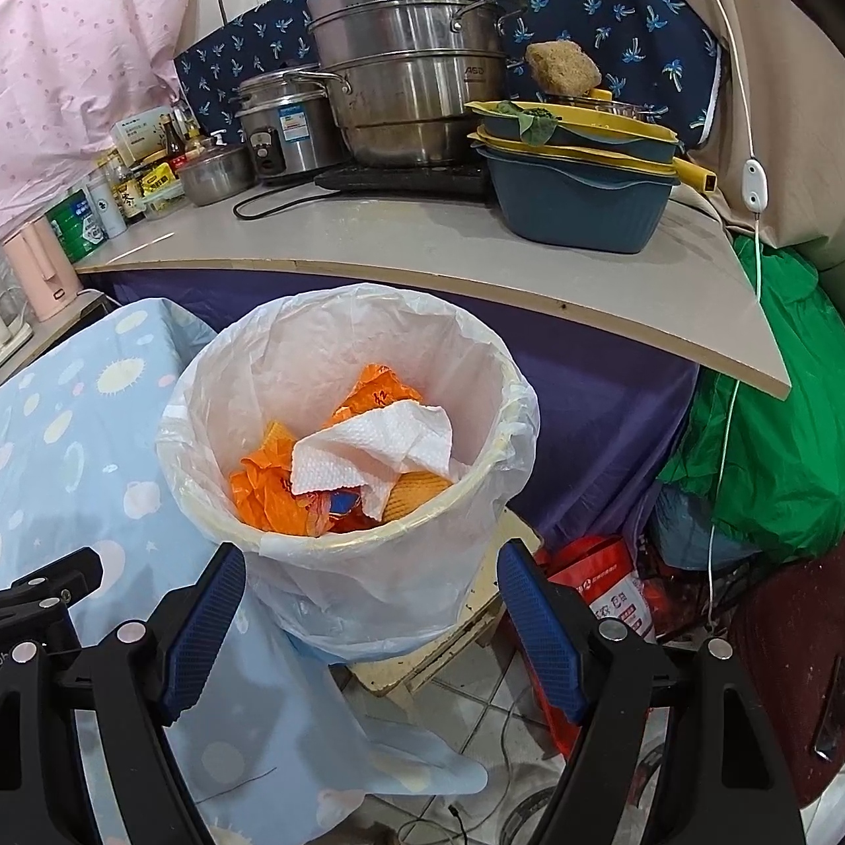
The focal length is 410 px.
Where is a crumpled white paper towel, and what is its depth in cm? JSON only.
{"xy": [368, 442], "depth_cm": 29.6}
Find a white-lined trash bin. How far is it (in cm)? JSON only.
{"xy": [211, 423], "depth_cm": 29.1}
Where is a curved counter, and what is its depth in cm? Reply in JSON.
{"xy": [435, 244], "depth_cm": 38.2}
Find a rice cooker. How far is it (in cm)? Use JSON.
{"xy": [289, 133], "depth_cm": 60.1}
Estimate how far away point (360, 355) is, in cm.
38.7
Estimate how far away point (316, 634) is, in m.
0.243
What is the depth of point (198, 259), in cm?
49.1
